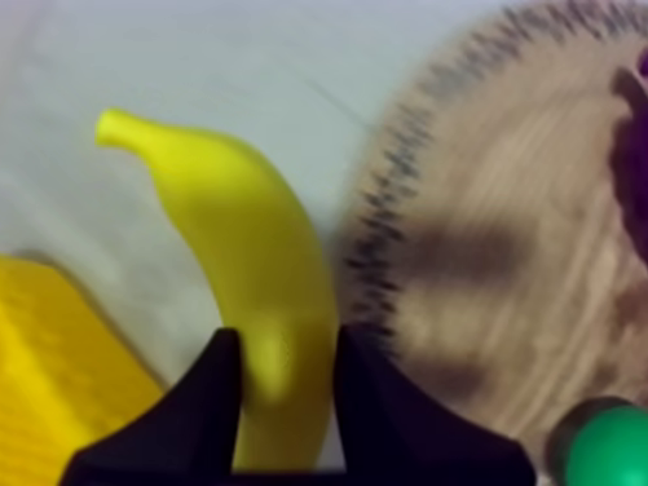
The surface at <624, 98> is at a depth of 9.8 in.
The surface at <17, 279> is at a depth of 10.8 in.
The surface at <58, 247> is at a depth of 14.5 in.
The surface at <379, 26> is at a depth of 11.2 in.
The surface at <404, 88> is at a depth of 10.7 in.
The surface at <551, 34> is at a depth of 10.0 in.
